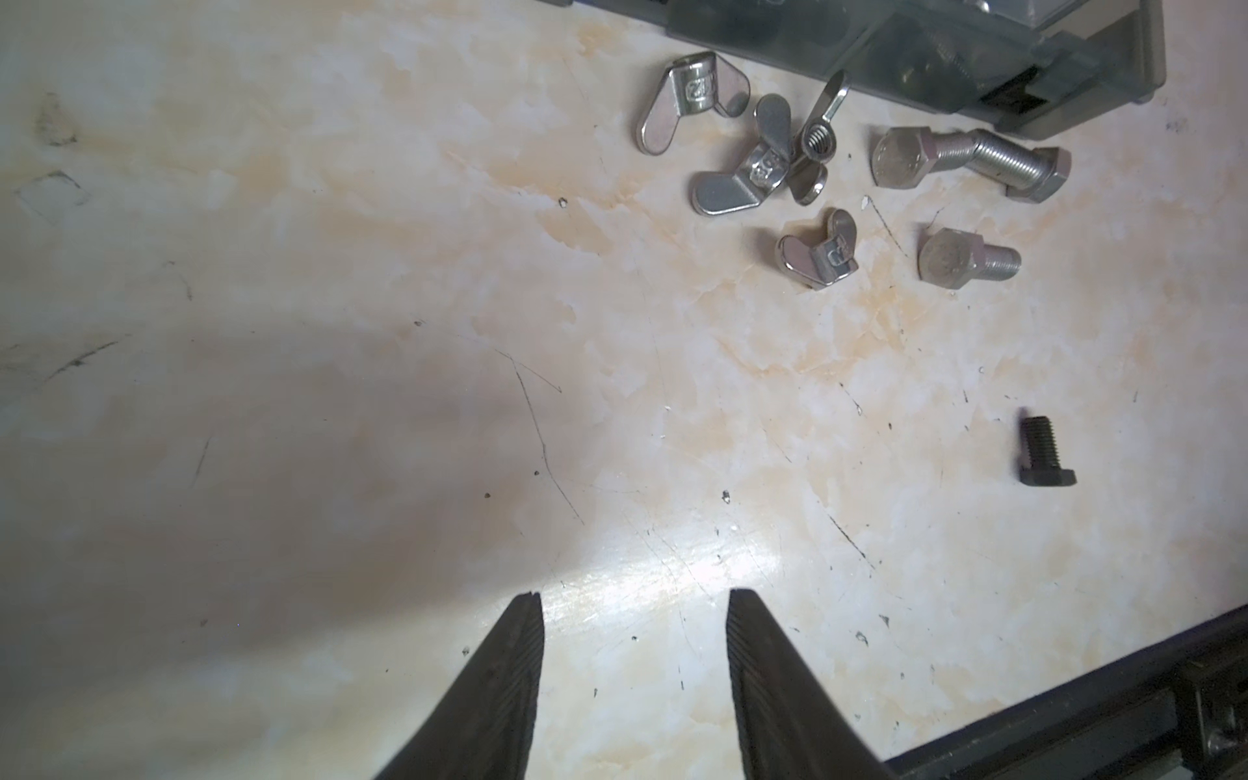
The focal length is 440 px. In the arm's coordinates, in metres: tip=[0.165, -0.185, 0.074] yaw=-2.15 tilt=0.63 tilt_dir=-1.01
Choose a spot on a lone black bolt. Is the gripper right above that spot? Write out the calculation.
Lone black bolt: pixel (1044, 449)
Going straight down, the gripper lands at: (573, 545)
Error right in the image ≈ 0.237 m
Error up in the image ≈ 0.027 m
Image right, in the arm's axes = (cos(yaw), sin(yaw)) = (cos(-2.15), sin(-2.15)) = (-0.547, -0.837)
Image up, in the arm's axes = (-sin(yaw), cos(yaw)) = (0.837, -0.547)
Move = error right * image right + error up * image up = 0.237 * (-0.547, -0.837) + 0.027 * (0.837, -0.547) = (-0.107, -0.213) m
Goal = tip + move = (0.165, -0.185) + (-0.107, -0.213) = (0.058, -0.398) m
Length of the move = sqrt((-0.107)^2 + (-0.213)^2) = 0.238 m
Lined up (within 0.02 m)? 0.238 >= 0.02, so no
